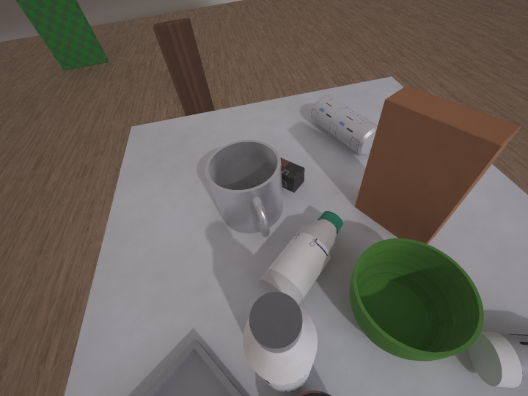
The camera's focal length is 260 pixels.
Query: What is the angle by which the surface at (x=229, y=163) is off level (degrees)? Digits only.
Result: 90
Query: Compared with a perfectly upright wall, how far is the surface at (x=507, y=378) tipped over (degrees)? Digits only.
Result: 37
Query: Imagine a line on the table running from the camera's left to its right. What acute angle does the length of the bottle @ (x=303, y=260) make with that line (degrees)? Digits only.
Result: 51
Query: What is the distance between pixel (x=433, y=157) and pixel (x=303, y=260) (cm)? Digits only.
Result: 16.1
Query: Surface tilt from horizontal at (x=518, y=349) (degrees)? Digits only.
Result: 11
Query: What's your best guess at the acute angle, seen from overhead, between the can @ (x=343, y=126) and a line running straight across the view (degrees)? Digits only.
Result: 60
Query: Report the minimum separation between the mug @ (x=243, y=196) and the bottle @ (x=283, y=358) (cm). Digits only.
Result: 9.9
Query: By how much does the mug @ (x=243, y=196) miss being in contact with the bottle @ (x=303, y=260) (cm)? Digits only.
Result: 2.5
